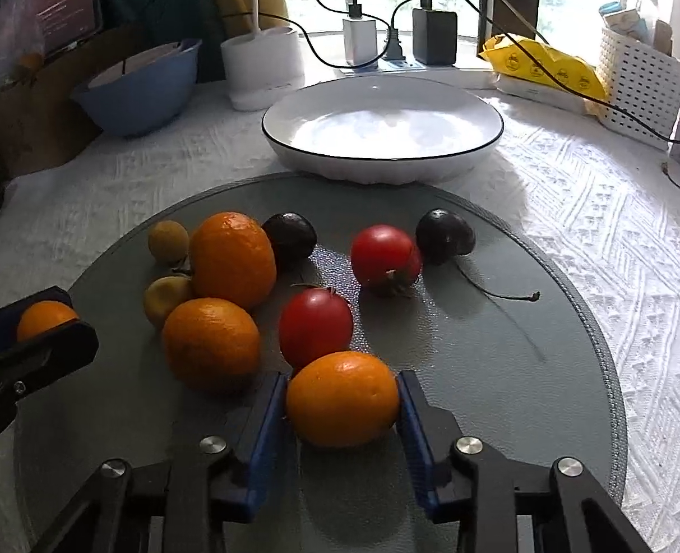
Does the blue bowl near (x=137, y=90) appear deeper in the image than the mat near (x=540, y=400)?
yep
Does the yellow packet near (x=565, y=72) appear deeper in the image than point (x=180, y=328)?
yep
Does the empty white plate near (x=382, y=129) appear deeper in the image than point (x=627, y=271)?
yep
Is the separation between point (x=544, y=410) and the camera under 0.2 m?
yep
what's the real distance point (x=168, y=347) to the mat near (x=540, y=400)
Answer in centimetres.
Straight line: 14.6 cm.
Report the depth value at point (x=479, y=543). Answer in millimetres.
Somewhere near 45 mm.
